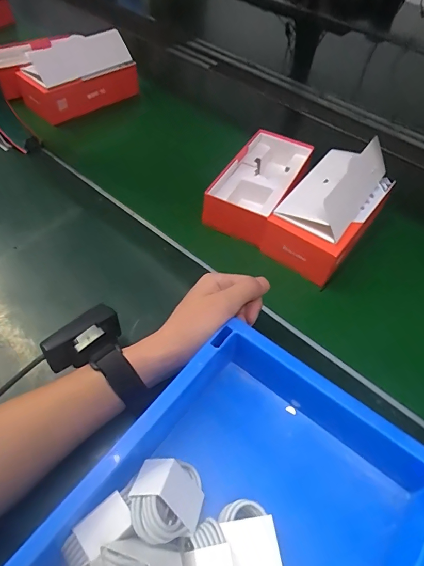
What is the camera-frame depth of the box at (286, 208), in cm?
49.8
